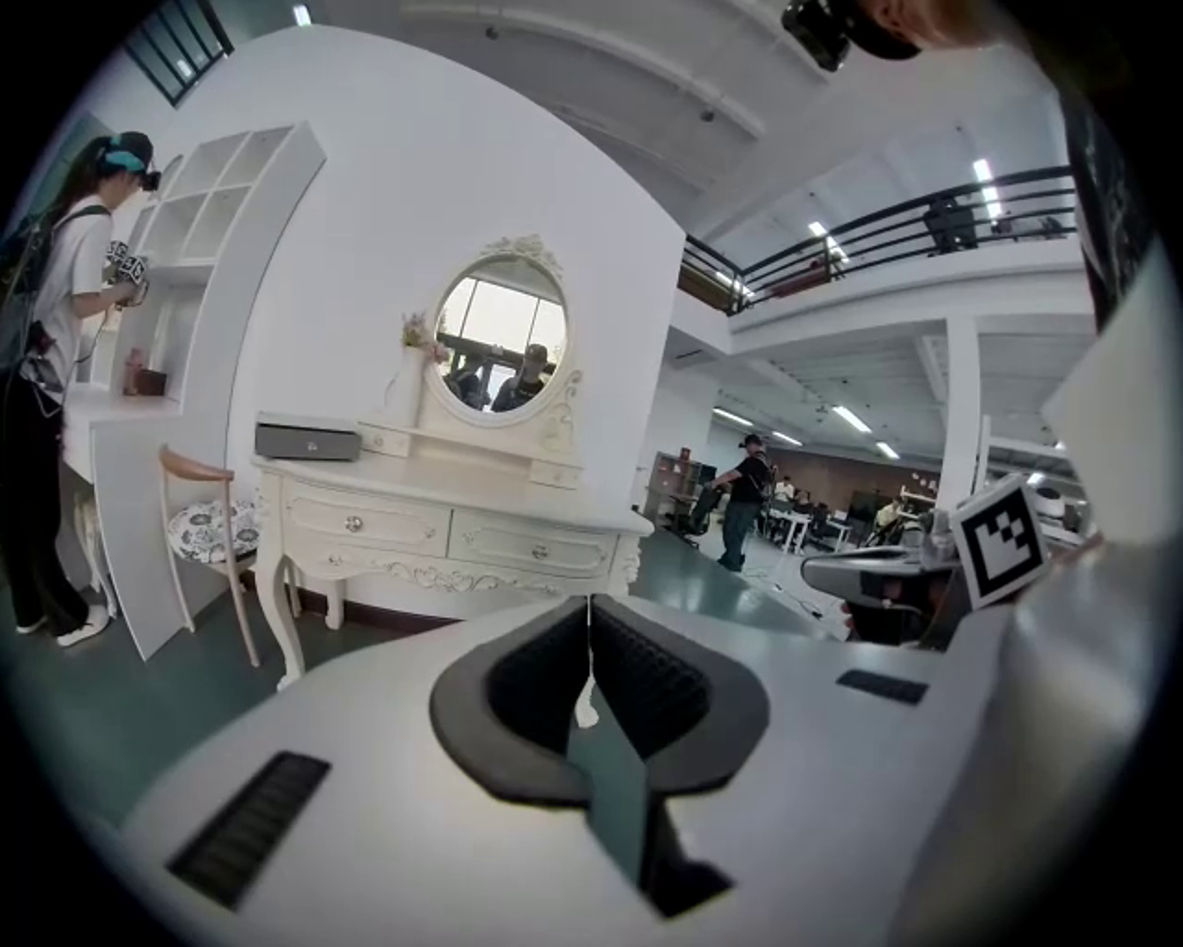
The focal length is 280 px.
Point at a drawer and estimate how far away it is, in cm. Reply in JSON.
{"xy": [494, 541], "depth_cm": 58.7}
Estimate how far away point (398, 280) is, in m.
0.716
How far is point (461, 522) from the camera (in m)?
0.565
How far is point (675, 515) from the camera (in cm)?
392.1
